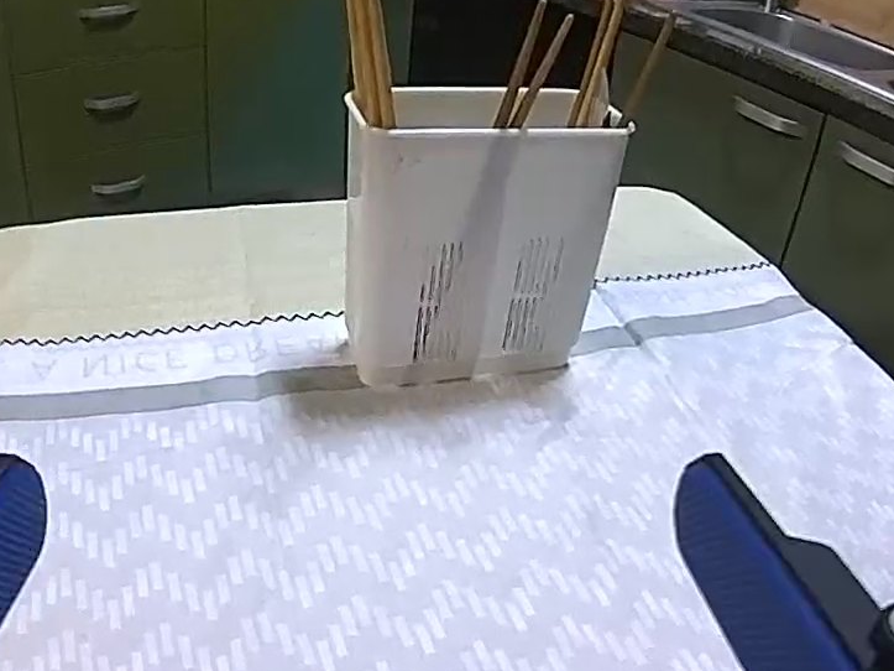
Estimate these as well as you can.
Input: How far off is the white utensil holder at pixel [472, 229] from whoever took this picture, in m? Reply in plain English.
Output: From the viewpoint of this photo, the white utensil holder at pixel [472, 229] is 0.382 m away.
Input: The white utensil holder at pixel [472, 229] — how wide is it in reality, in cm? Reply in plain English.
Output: The physical width of the white utensil holder at pixel [472, 229] comes out to 14.1 cm.
